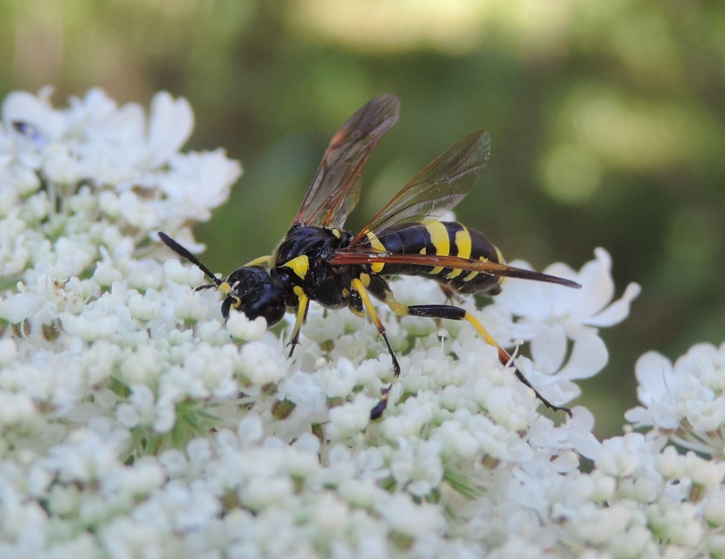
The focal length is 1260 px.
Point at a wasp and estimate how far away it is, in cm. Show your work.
Location: (376, 245)
Edge pixels: (182, 256), (579, 285)
Apparent size = √((579 − 182)² + (285 − 256)²) = 398 px
Real size ≈ 1.6 cm
Distance from the camera = focal length × real size / apparent size = 1260 × 1.6 / 398 = 5.1 cm
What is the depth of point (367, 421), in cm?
4.0
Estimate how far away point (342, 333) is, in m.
0.047
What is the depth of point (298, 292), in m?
0.047
